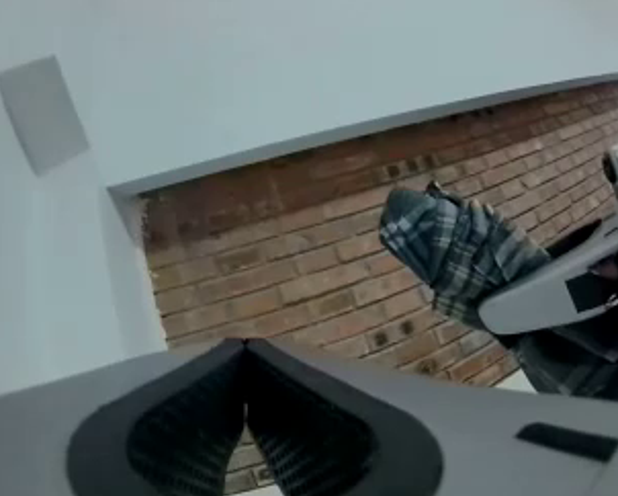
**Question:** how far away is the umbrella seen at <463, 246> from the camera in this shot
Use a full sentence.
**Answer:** The estimated depth of the umbrella seen at <463, 246> from the camera is 20.9 cm.

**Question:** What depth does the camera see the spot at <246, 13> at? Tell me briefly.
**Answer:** The spot at <246, 13> is at a depth of 72.7 cm.

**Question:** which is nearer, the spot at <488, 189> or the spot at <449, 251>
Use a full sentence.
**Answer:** Between the spot at <449, 251> and the spot at <488, 189>, the nearer to the camera turns out to be the spot at <449, 251>.

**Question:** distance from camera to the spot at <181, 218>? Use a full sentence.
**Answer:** The spot at <181, 218> has a depth from the camera of 75.9 cm.

